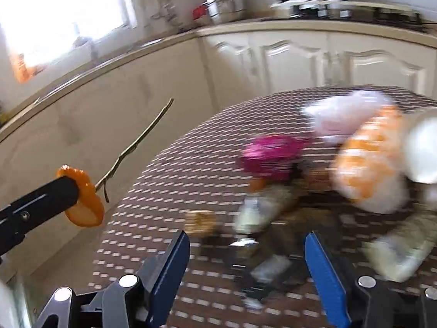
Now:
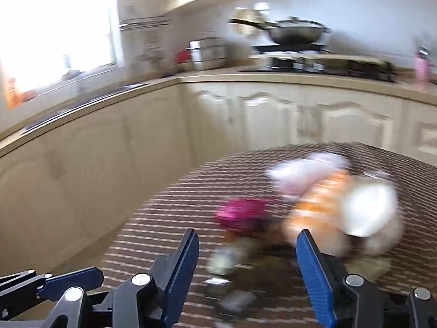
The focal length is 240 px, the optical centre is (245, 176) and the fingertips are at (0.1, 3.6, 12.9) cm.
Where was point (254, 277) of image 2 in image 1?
[290, 235]
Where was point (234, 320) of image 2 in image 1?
[263, 295]
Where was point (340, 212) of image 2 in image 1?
[400, 151]
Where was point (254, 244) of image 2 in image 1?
[290, 193]
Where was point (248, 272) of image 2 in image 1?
[282, 230]
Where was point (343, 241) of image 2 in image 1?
[401, 191]
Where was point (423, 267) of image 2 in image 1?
out of view
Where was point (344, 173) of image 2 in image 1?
[395, 109]
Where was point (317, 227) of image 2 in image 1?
[372, 170]
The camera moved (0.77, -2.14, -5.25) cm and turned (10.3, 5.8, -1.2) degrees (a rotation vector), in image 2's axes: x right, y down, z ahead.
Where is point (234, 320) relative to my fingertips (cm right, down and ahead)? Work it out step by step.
Match in image 1: (263, 295)
Lens distortion: too large to triangulate
Estimated depth ≈ 17.8 cm
Right of the camera ≈ -1.0 cm
Down from the camera ≈ 12.3 cm
From the fingertips = (right, down, depth) - fingertips = (-1.0, 12.3, 17.8) - (0.1, 3.6, 12.9) = (-1.1, 8.7, 4.9) cm
Between the fingers? no
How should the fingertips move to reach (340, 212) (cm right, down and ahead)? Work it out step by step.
Match in image 1: (400, 151)
Lens distortion: too large to triangulate
Estimated depth ≈ 20.2 cm
Right of the camera ≈ 8.6 cm
Down from the camera ≈ 3.3 cm
From the fingertips = (right, down, depth) - fingertips = (8.6, 3.3, 20.2) - (0.1, 3.6, 12.9) = (8.5, -0.3, 7.3) cm
Between the fingers? no
